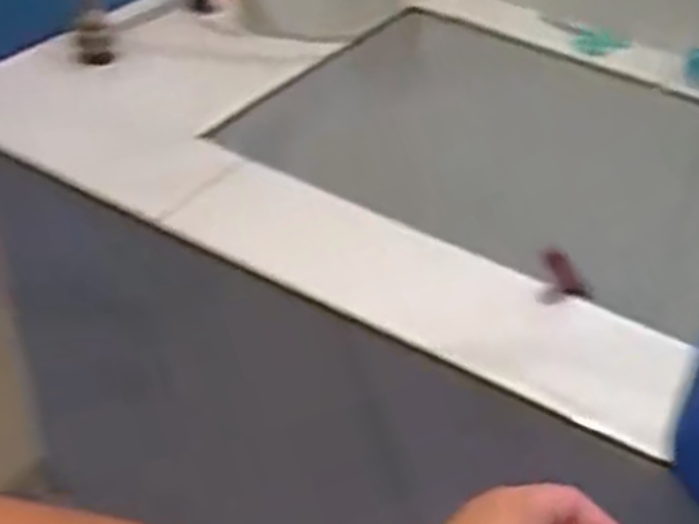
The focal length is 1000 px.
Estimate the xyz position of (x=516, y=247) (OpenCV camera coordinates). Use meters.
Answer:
(0.220, -0.020, 1.300)

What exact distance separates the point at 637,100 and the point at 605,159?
0.088 meters

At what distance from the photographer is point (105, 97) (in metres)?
1.131

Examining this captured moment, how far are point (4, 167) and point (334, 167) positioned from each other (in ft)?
1.245

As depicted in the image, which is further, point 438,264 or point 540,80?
point 540,80

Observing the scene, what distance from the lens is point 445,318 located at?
847 millimetres

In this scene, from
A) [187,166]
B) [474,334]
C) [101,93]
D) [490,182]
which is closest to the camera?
[474,334]

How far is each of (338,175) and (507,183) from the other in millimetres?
215

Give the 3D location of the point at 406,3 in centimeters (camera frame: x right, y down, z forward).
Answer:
(7.1, -32.3, 124.5)

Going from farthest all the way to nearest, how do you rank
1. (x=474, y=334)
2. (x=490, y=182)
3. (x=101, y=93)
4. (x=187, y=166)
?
(x=490, y=182)
(x=101, y=93)
(x=187, y=166)
(x=474, y=334)

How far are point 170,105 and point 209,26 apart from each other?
0.703 feet

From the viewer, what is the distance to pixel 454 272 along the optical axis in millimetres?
877

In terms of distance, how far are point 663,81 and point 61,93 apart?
69.2 cm

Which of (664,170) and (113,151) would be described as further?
(664,170)

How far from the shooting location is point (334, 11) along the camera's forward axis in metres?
1.225

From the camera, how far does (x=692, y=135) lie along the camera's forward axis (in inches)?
47.32

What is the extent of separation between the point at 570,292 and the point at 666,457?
176 mm

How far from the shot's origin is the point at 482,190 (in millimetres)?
1262

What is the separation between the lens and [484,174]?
49.29 inches

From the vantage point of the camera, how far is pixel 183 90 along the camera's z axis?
111.1cm

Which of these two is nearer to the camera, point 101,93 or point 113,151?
point 113,151

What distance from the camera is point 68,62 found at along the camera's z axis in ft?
3.789

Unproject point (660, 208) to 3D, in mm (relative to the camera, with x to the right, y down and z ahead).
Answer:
(402, -70, 1264)
